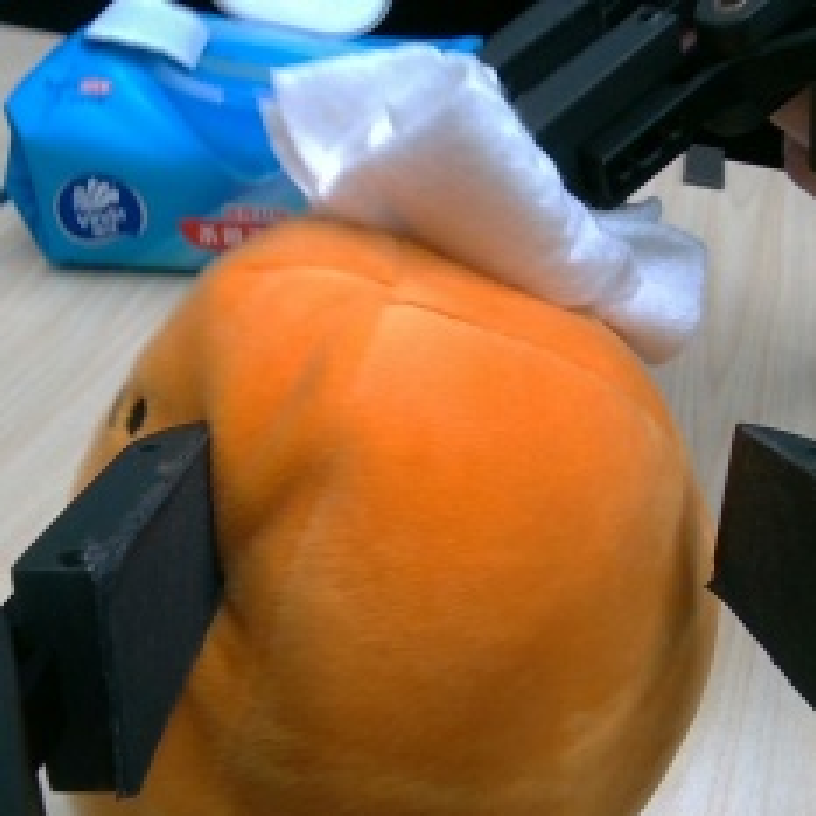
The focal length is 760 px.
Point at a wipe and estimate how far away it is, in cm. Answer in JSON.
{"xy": [415, 159], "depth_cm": 10.2}
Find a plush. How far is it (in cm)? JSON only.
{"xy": [446, 688], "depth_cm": 9.2}
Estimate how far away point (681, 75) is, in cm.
11.7
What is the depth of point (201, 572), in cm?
8.3
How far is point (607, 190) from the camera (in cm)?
11.8
